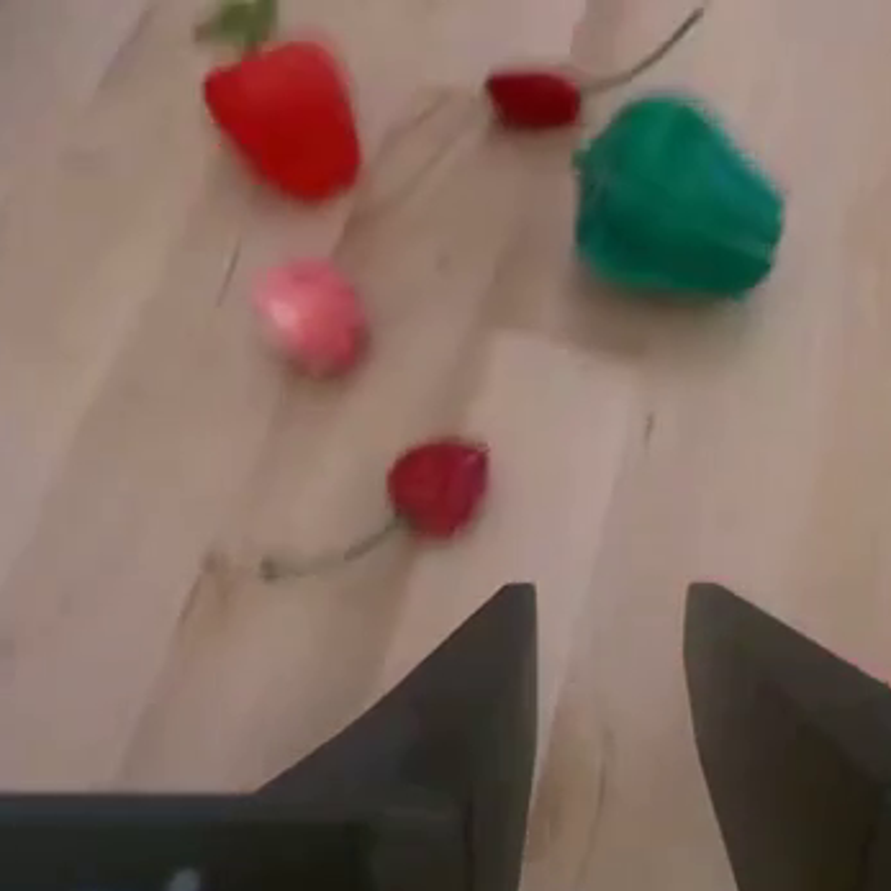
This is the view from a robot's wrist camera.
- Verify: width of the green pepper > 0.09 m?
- No
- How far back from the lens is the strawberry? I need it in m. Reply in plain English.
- Approximately 0.220 m.
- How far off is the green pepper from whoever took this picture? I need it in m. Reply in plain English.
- Somewhere near 0.197 m.
